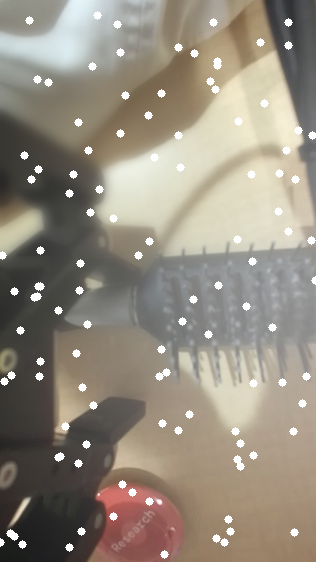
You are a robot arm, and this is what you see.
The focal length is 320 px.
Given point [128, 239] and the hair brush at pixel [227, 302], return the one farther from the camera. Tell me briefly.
Probably point [128, 239].
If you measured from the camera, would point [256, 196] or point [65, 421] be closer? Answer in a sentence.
Point [256, 196] is nearer.
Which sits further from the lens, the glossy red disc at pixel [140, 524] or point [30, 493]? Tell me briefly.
the glossy red disc at pixel [140, 524]
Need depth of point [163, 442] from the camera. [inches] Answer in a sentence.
Point [163, 442] sits about 6.7 inches away.
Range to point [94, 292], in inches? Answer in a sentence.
Point [94, 292] sits about 6.0 inches away.
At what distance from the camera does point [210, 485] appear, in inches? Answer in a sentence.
That's 6.7 inches.
